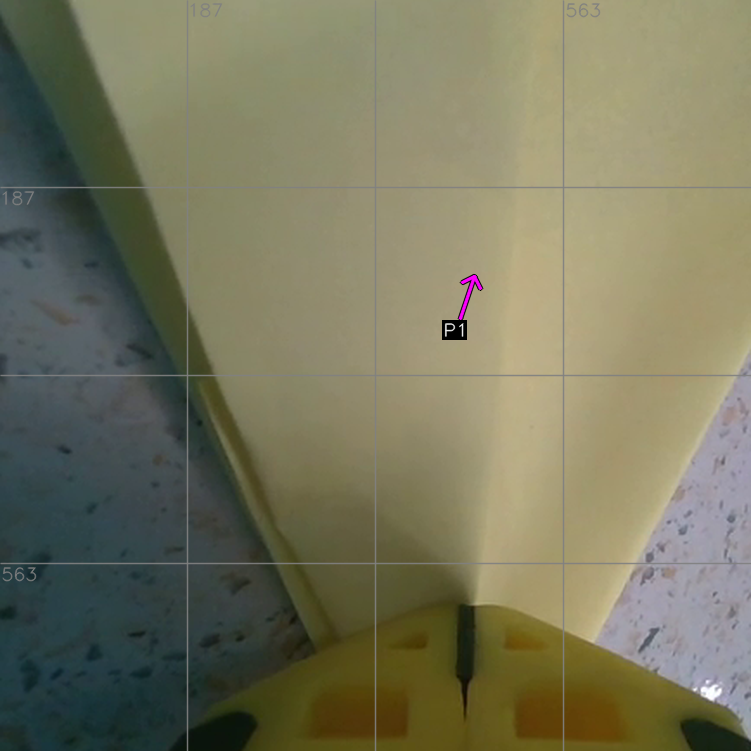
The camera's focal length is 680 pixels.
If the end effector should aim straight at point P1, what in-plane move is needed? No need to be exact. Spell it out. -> zero centimetres right / five centimetres up
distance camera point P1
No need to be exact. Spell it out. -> eight centimetres
